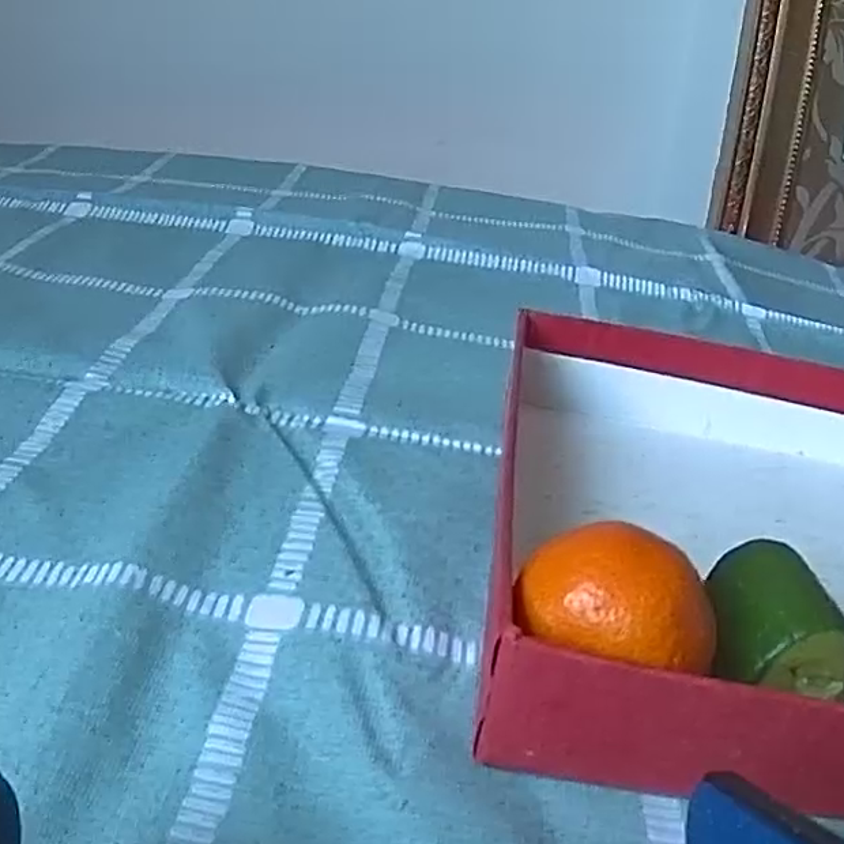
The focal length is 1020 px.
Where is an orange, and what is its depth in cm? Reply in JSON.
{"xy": [607, 588], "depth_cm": 18.8}
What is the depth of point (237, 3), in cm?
75.9
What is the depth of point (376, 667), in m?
0.224
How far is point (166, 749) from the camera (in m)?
0.197
